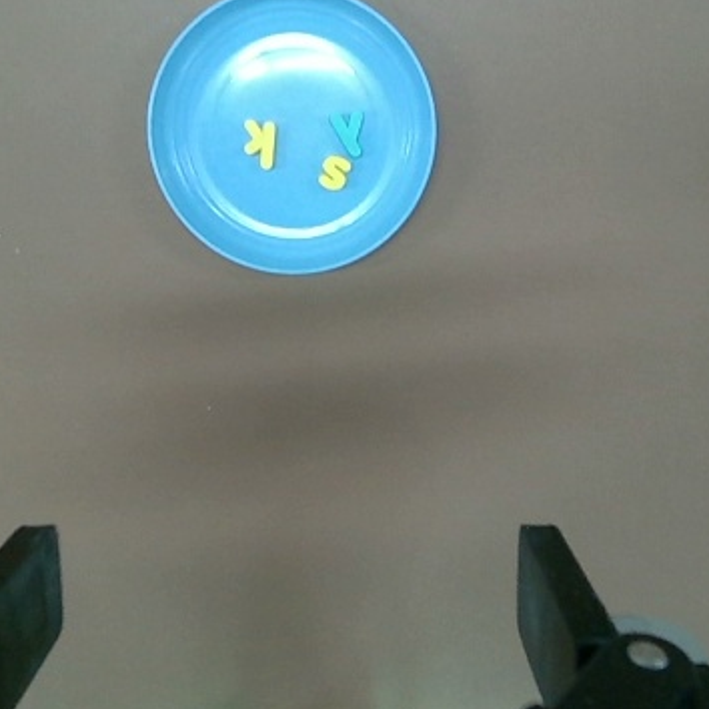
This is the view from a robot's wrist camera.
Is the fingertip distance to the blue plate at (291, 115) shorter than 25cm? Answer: no
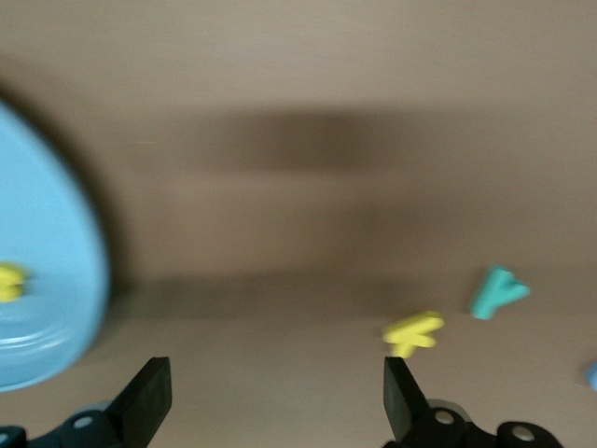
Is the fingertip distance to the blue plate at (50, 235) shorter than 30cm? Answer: yes
